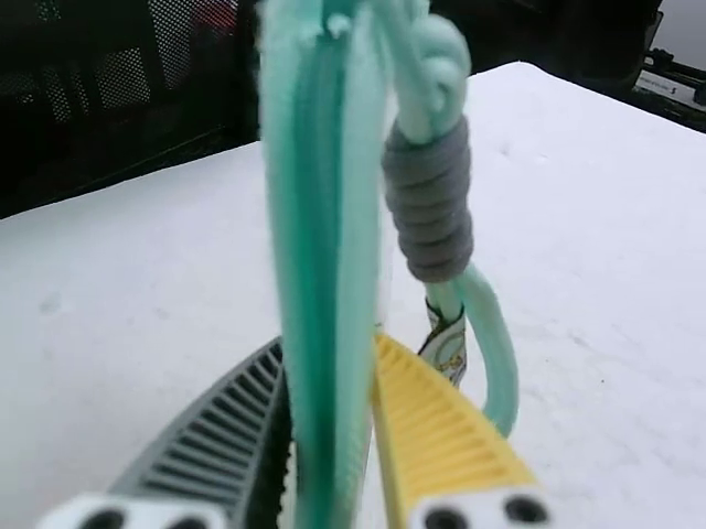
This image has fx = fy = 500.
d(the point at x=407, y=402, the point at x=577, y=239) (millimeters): 323
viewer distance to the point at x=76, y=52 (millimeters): 507
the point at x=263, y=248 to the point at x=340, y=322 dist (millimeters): 271
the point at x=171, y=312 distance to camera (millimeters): 325
